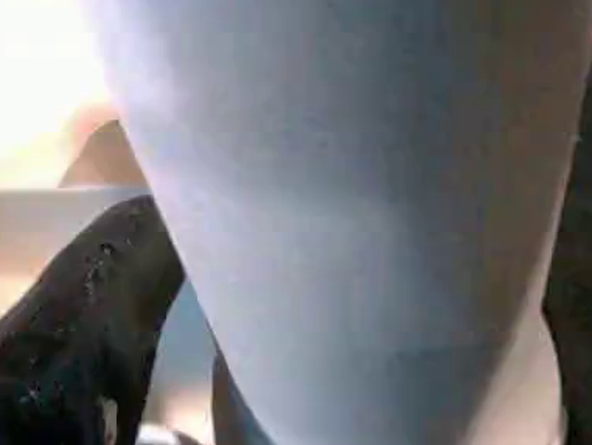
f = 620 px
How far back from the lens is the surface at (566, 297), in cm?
7.6 centimetres

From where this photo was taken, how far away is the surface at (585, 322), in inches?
2.9 inches

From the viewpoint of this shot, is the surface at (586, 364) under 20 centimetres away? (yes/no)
yes

